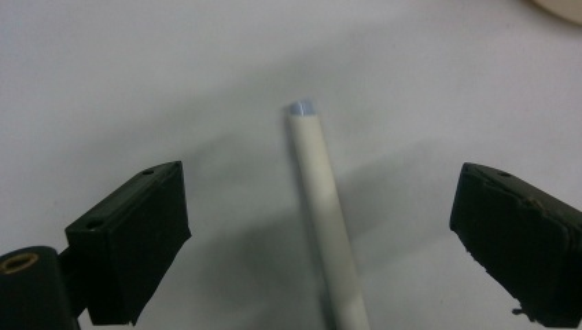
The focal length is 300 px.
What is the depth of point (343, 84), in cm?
13.9
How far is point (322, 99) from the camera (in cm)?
13.8
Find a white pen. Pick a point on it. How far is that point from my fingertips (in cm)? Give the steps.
Where the fingertips would meet: at (316, 185), depth: about 11.4 cm
White pen: at (322, 207), depth: about 12.9 cm
Ahead = object depth - fingertip depth = 12.9 - 11.4 = 1.5 cm
Right of the fingertips: about 0.4 cm
Down from the fingertips: about 1.0 cm
Straight-line distance = sqrt(ahead^2 + right^2 + down^2) = sqrt(1.5^2 + 0.4^2 + 1.0^2) = 1.8 cm
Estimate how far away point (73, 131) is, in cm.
14.1
